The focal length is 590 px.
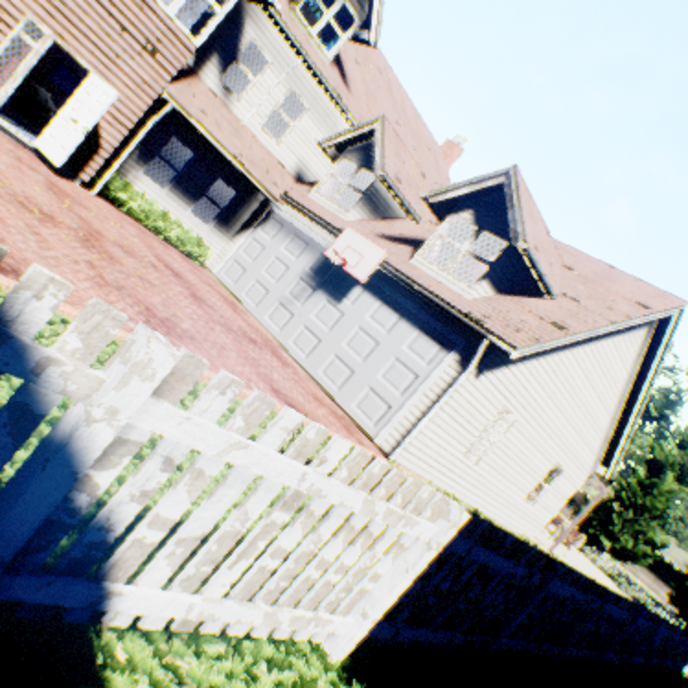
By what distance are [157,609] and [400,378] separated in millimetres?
11450

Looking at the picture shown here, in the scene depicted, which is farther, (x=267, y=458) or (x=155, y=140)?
(x=155, y=140)

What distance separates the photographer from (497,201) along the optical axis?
48.2 feet

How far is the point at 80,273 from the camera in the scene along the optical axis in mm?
7862

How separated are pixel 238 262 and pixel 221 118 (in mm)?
4469

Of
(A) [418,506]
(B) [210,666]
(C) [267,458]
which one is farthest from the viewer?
(A) [418,506]

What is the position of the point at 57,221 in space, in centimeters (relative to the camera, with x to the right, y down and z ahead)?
(-483, -207, 948)

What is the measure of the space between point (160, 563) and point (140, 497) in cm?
45

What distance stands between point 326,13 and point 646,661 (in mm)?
18849

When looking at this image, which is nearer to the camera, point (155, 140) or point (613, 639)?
point (613, 639)

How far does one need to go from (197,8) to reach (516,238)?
32.1 feet

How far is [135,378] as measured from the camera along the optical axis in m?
1.82

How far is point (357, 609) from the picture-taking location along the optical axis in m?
3.92

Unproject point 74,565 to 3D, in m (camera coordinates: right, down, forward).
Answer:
(-1.04, 0.85, 2.22)

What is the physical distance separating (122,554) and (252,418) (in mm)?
758

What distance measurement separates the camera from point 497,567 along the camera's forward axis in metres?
4.94

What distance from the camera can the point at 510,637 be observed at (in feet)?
21.3

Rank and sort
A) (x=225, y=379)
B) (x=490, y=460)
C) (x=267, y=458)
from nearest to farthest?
(x=225, y=379) → (x=267, y=458) → (x=490, y=460)

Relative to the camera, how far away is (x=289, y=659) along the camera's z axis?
3.54 meters

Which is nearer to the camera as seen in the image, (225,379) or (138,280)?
(225,379)

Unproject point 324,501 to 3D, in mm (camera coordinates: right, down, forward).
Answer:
(-106, 787, 3010)

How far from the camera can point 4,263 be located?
20.1ft

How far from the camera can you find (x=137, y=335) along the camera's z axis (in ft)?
6.03
